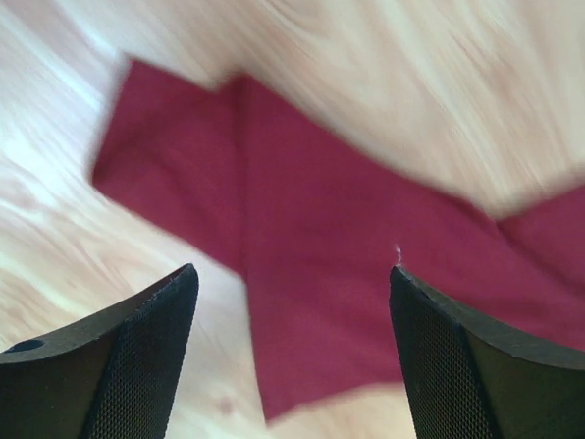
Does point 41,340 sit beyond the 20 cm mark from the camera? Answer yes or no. no
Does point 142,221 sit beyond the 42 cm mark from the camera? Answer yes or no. no
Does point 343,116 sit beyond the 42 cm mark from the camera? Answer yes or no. no
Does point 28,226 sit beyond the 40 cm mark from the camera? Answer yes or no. no
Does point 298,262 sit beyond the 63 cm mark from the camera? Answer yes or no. no
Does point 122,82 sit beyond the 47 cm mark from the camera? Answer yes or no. no
